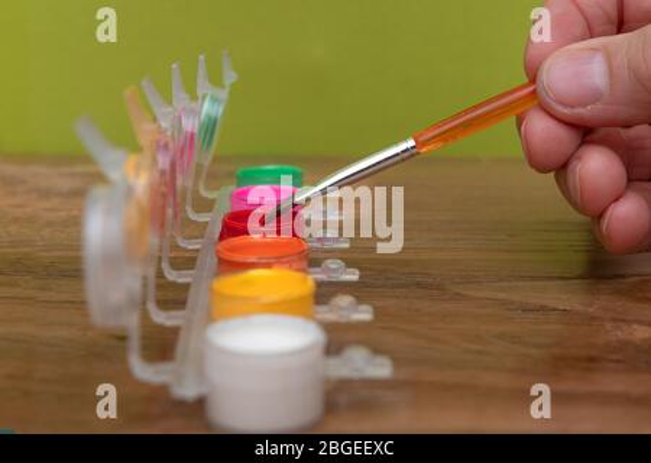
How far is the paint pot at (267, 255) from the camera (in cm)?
40.7
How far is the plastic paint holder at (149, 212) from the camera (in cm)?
35.0
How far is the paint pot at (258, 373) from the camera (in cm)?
32.9
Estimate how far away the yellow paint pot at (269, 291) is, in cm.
36.3
